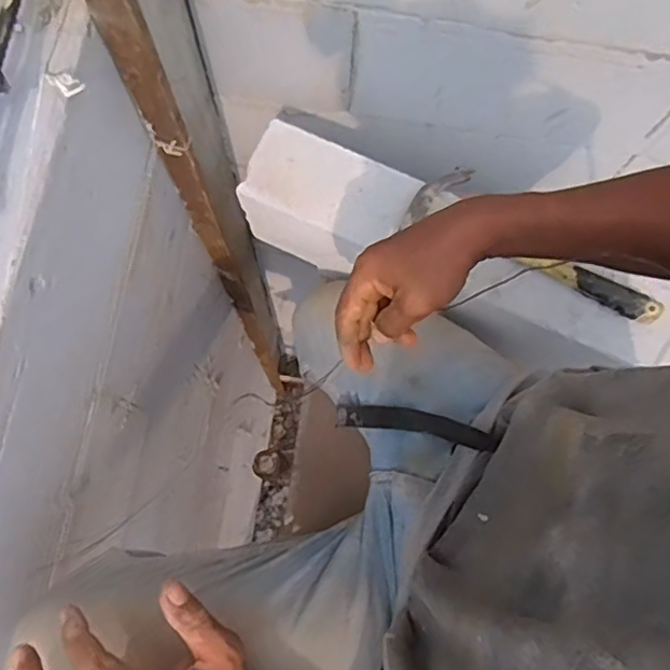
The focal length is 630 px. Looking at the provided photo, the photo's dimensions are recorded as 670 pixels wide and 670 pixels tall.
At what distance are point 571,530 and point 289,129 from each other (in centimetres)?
53.9

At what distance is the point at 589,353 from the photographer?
26.19 inches

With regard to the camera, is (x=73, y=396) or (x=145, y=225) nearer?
(x=73, y=396)

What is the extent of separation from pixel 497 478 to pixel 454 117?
1.797 ft

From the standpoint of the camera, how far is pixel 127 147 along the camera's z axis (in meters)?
0.63

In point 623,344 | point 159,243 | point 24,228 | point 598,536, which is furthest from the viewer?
point 159,243

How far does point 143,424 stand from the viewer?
81.4cm

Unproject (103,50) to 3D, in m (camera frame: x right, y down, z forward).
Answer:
(-0.198, -0.244, 0.537)

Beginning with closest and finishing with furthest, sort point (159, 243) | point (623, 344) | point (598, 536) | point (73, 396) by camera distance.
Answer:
1. point (598, 536)
2. point (73, 396)
3. point (623, 344)
4. point (159, 243)

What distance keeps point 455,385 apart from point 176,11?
0.51 meters

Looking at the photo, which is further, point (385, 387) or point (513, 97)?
point (513, 97)

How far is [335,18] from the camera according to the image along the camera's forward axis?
2.313ft

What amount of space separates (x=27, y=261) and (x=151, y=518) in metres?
0.57

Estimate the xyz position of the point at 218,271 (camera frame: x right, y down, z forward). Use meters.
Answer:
(-0.204, -0.110, 1.097)

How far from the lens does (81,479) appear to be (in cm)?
62.2

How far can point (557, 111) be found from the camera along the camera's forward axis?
2.606ft

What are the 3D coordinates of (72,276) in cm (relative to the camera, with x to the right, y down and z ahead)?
(-22.9, -5.1, 54.8)

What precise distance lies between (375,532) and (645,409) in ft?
0.96

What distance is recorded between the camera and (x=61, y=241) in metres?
0.52

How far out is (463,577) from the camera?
0.40m

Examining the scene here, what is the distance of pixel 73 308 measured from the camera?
558 mm

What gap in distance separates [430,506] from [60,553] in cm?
36.1
